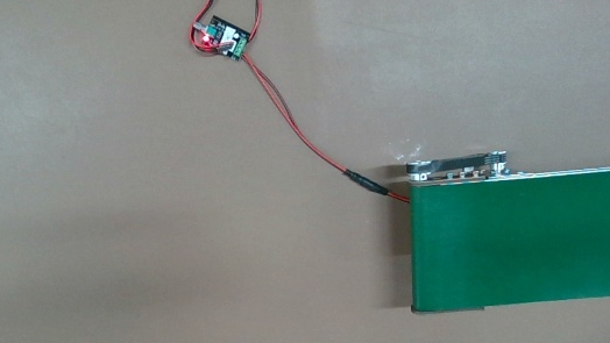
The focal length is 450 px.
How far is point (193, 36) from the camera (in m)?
0.533
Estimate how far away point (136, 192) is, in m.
0.576
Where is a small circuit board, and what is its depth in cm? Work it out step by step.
Pixel: (222, 33)
Edge pixels: (205, 28), (244, 47)
Size in the image = √((244 - 205)² + (47 - 28)²) = 43 px
Real size ≈ 5.0 cm
Distance = focal length · real size / size in the image = 450 · 5.0 / 43 = 52.3 cm
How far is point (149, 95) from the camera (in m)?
0.553
